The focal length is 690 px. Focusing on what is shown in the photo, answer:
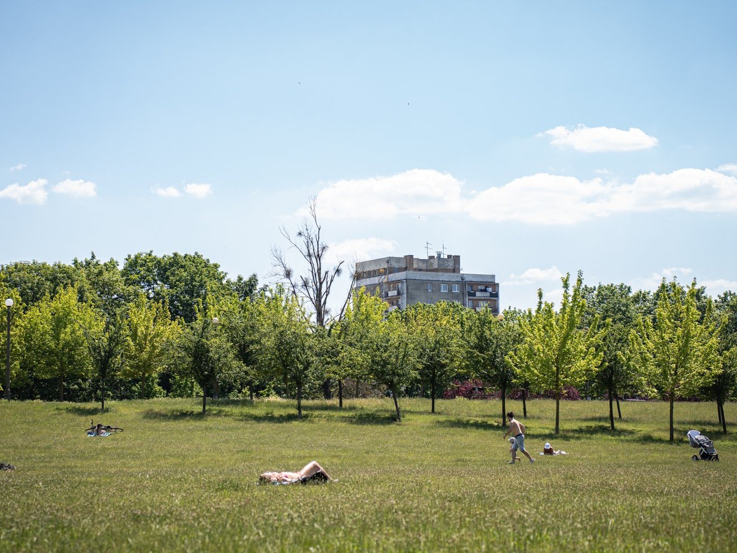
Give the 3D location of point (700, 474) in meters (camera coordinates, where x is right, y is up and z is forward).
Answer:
(10.22, -6.09, 21.20)

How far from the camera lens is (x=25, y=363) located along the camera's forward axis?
60.2 m

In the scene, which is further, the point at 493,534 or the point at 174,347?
the point at 174,347

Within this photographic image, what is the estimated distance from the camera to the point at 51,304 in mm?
64178

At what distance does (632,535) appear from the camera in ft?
35.9

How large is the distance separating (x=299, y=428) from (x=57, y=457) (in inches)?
698

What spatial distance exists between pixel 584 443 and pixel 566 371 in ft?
22.7

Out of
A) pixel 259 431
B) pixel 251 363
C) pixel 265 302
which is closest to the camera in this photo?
pixel 259 431

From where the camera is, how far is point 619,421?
182 ft

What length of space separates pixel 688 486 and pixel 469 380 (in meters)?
60.8

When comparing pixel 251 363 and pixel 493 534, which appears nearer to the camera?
pixel 493 534

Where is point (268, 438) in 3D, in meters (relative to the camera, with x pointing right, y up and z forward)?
(-5.49, -8.90, 38.08)

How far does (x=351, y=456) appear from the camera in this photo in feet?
100.0

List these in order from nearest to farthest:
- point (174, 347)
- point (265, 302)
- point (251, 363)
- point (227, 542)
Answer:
point (227, 542)
point (174, 347)
point (251, 363)
point (265, 302)

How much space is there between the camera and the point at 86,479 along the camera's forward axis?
18240 millimetres

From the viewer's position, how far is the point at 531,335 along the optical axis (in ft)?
156

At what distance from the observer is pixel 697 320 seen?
44058 mm

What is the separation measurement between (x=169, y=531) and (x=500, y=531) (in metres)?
5.24

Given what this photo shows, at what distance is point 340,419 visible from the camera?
1954 inches

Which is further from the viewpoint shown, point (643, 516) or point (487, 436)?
point (487, 436)

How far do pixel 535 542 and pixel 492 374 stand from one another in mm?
40588

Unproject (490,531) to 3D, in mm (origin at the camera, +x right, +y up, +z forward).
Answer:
(1944, -4065, 11021)

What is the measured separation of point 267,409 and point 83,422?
14.4m
